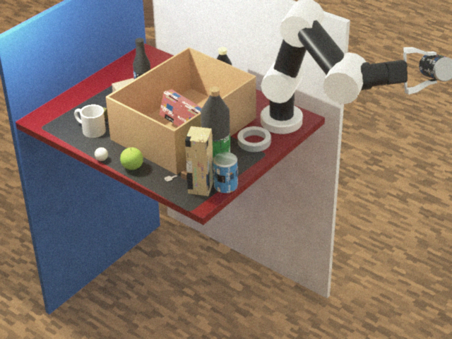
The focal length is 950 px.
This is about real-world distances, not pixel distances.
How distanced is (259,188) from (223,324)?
0.559 metres

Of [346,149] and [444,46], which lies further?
[444,46]

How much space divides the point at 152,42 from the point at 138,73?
1370 mm

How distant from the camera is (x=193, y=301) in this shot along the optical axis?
3874 millimetres

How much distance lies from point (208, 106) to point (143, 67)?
49.9cm

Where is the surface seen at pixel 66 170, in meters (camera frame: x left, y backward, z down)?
(0.602, -3.567, 0.004)

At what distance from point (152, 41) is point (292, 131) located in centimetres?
163.6

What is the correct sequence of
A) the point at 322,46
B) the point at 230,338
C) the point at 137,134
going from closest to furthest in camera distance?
1. the point at 322,46
2. the point at 137,134
3. the point at 230,338

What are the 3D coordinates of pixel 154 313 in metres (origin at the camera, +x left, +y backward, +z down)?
(0.289, -3.822, 0.583)

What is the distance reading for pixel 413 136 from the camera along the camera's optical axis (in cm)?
474.1

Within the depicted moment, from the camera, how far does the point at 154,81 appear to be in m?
3.210

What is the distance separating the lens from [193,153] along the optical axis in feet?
9.279

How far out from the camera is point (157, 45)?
374.6 cm

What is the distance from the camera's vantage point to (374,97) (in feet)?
16.466

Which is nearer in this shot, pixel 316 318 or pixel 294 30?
pixel 294 30

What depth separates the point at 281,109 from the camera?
3140 mm

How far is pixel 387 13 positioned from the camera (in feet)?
18.796
